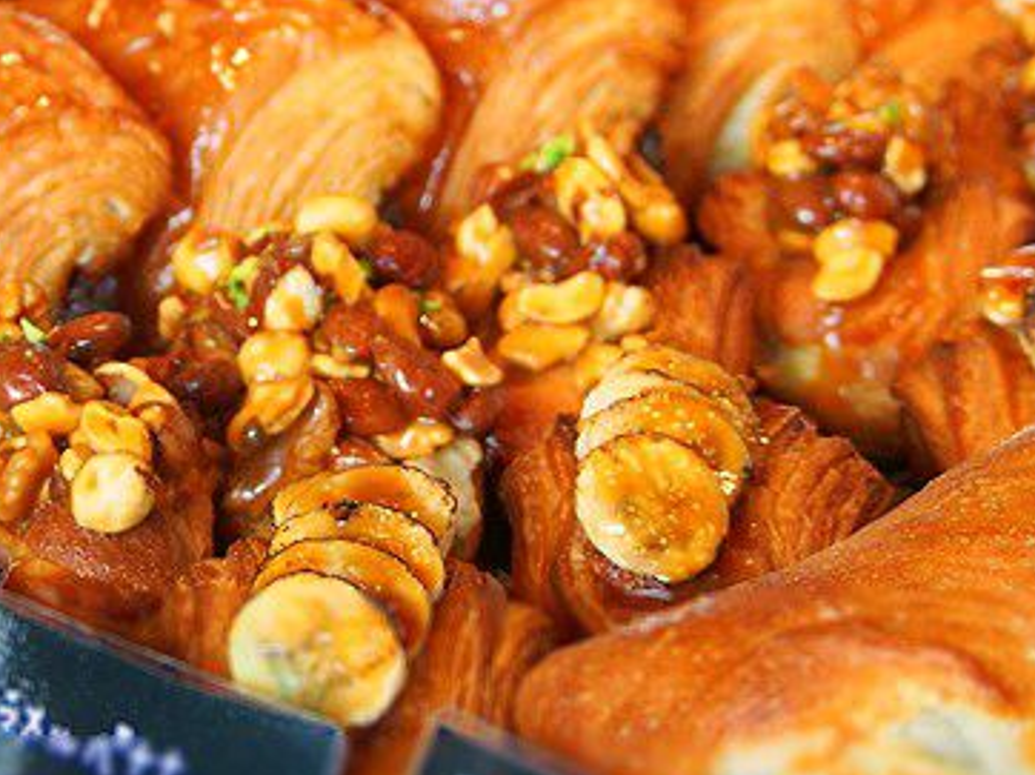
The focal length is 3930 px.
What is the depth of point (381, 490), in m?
0.773
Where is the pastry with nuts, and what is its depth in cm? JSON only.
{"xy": [867, 238], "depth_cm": 86.7}
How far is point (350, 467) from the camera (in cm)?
78.8
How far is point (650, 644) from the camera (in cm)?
71.8
